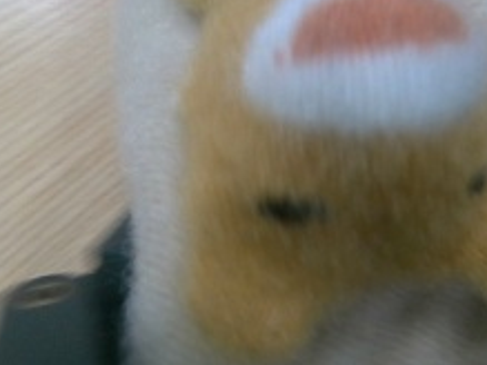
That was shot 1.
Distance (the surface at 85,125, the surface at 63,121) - 0.6 cm
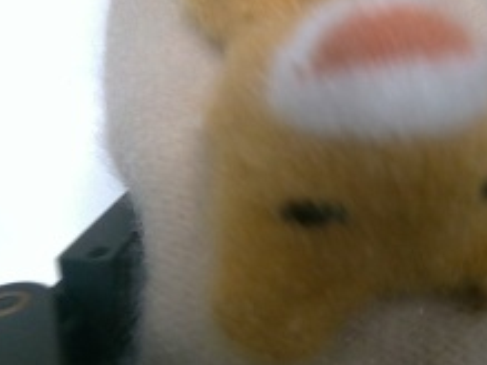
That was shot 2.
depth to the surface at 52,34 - 15.2 cm
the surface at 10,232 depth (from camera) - 14.5 cm
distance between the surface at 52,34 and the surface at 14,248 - 6.1 cm
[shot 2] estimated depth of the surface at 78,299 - 8.2 cm
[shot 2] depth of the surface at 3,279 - 14.3 cm
